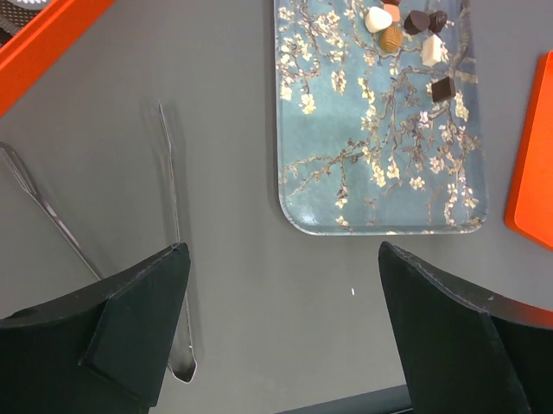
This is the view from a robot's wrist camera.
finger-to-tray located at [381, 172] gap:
31.2 cm.
